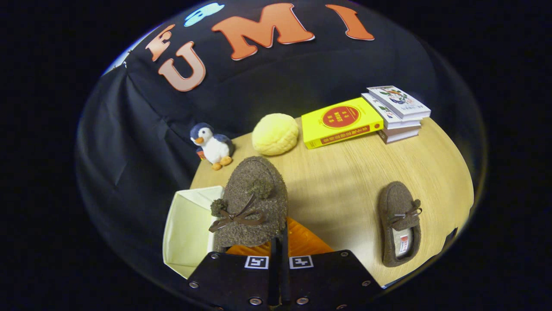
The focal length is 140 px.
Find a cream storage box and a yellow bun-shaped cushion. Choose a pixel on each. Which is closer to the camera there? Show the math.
Cream storage box: at (186, 229), depth ~ 28.1 cm
Yellow bun-shaped cushion: at (275, 134), depth ~ 43.4 cm
Comparison: 28.1 < 43.4
Answer: cream storage box
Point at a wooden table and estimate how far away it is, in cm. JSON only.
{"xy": [345, 172], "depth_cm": 36.0}
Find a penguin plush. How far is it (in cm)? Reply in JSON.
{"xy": [212, 146], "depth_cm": 53.3}
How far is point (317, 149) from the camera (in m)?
0.457
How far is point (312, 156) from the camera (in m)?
0.447
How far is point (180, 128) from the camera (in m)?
0.792
